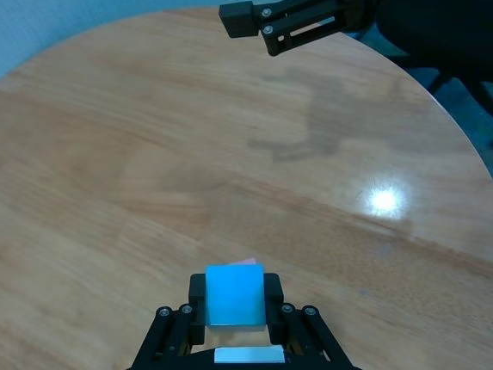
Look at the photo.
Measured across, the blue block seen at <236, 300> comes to 2.8 cm.
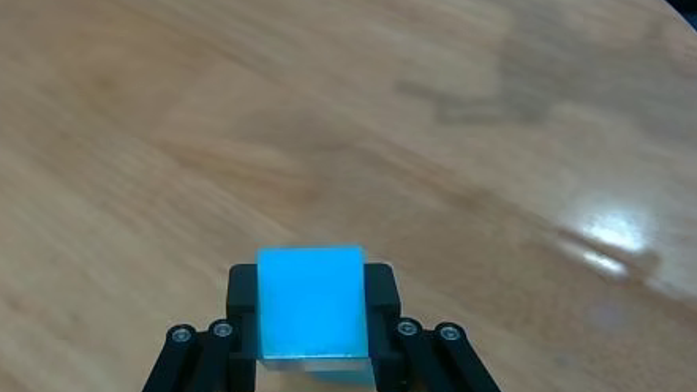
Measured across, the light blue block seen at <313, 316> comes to 2.7 cm.
